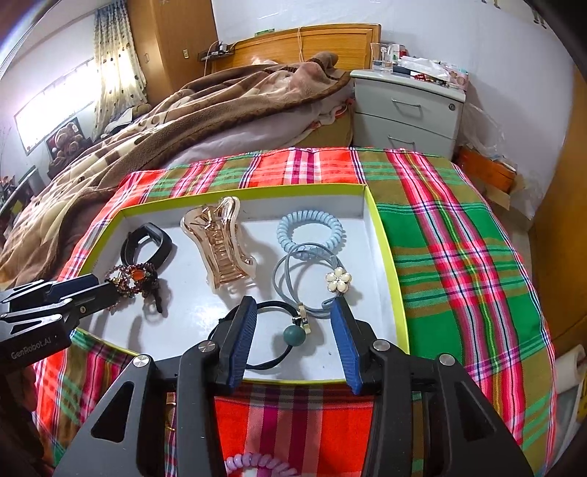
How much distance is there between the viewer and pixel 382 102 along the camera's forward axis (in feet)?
1.993

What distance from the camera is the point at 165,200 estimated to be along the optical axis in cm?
20.5

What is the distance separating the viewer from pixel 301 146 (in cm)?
64.9

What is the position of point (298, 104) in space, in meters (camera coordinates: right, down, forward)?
(0.018, -0.384, 0.525)

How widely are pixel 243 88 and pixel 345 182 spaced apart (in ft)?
3.013

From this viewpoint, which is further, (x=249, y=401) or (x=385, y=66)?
(x=385, y=66)

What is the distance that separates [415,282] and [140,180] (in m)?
0.403

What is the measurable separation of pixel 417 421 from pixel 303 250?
14.8cm

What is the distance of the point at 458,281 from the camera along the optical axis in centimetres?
14.2

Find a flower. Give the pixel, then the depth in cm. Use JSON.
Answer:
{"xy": [338, 281], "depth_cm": 14.3}

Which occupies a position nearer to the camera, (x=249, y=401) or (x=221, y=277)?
(x=249, y=401)

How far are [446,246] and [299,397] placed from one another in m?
0.167

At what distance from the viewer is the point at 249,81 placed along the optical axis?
831 mm

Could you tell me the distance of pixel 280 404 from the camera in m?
0.108

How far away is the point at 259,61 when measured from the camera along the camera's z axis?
115.6 cm

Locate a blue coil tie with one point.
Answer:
[310, 229]

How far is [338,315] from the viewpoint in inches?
3.97

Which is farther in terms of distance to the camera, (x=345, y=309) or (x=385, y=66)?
(x=385, y=66)

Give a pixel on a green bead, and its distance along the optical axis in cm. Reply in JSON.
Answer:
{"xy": [295, 335], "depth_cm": 12.2}

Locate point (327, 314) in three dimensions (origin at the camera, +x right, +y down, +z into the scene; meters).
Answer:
(0.023, 0.044, 0.142)

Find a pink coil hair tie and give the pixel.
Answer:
(257, 464)
